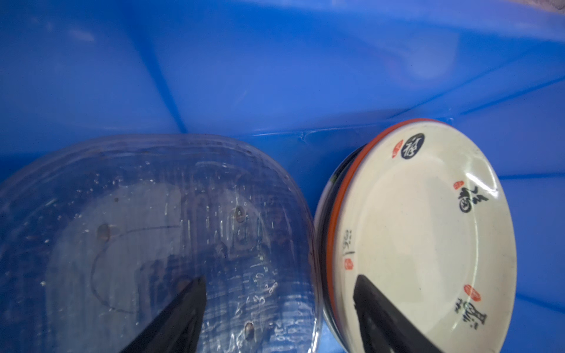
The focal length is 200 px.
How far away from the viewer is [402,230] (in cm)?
13.2

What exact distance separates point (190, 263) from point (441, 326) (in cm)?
16.8

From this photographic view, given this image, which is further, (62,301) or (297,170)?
(297,170)

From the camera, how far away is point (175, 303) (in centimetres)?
7.6

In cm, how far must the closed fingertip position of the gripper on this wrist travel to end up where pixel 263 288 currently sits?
1.8

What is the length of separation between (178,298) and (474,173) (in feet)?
0.660

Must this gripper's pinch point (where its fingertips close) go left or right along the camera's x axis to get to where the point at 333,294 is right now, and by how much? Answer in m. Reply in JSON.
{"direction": "right", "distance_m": 0.025}

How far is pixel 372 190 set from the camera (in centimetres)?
12.2

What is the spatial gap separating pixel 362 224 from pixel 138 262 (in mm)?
121

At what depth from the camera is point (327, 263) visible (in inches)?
3.78

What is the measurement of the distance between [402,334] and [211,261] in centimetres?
8.5

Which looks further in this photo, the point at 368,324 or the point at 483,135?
the point at 483,135

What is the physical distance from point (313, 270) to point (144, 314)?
8.7 cm

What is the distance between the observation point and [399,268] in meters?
0.128

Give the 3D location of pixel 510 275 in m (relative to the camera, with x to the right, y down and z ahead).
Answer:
(0.167, 0.069, 0.143)

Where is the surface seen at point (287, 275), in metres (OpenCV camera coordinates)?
(0.004, 0.053, 0.109)

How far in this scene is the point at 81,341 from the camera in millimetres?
87

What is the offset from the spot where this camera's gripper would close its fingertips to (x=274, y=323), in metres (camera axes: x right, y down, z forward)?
(-0.003, 0.025, 0.011)

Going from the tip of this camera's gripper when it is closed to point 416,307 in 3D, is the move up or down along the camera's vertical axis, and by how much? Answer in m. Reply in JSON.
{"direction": "down", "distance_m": 0.032}

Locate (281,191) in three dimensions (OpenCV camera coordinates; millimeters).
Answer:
(0, 10, 112)

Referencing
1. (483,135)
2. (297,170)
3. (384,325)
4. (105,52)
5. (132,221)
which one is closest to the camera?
(105,52)

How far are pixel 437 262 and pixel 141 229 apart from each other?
7.35 inches

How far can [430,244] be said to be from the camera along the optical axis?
0.139 m

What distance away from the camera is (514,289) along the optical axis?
0.141m

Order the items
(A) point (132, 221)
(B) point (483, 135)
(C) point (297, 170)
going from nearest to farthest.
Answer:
(A) point (132, 221), (C) point (297, 170), (B) point (483, 135)

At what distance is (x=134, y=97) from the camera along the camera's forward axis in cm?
6.5

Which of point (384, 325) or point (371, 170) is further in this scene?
point (371, 170)
